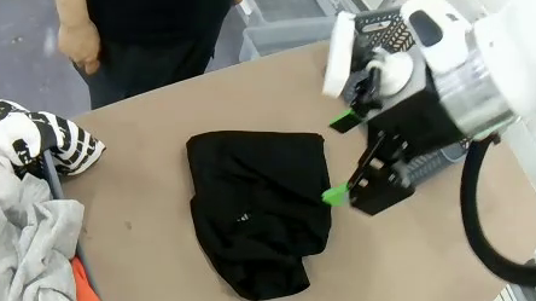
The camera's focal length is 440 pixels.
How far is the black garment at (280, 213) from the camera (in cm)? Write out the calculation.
True size ≈ 19.7 cm
Edge pixels: (193, 217), (330, 212)
Apparent size = √((330 − 193)² + (217 − 212)²) = 137 px
Depth = focal length × true size ÷ apparent size = 440 × 19.7 ÷ 137 = 63.3 cm
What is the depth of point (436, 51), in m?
0.30
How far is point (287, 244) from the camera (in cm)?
56.2
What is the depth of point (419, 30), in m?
0.31
